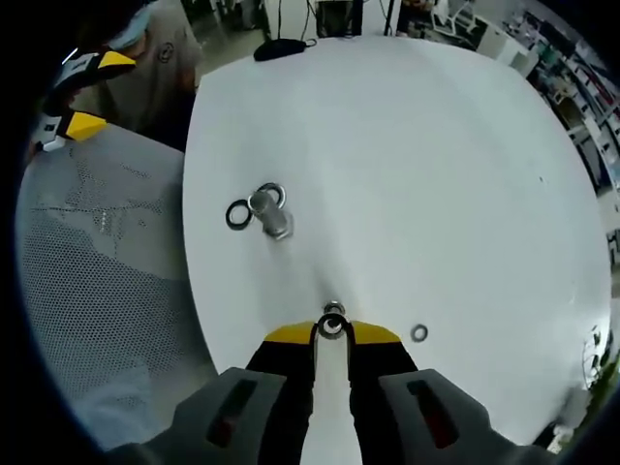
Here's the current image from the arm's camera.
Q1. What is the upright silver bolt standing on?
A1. The bolt is standing on the white table.

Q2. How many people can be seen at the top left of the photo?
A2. One person

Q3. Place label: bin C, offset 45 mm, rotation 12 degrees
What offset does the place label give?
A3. The label gives an offset of 45 mm.

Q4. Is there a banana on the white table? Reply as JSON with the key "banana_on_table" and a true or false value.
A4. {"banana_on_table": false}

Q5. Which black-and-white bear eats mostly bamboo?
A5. The giant panda eats mostly bamboo.

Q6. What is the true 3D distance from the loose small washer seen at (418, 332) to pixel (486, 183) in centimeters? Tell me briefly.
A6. roughly 21.8 cm

